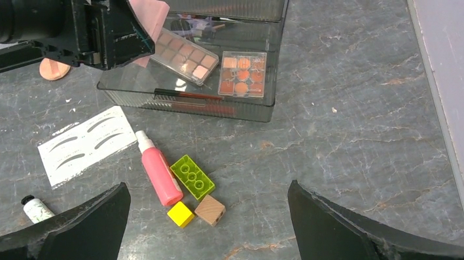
If detections are sorted by top-left-origin y in descending order, which comes first, the pink tube or the brown-pink eyeshadow palette at (192,61)?
Answer: The pink tube.
If the aim is to nudge the pink tube so it ends up further from the orange palette at (244,65), should the gripper contact the pink tube on its left or right side from the camera's perspective?
Answer: Right.
Which direction would be a mistaken instruction for sliding from the pink tube over to the orange palette at (244,65) in this image, left or right?
Answer: Left.
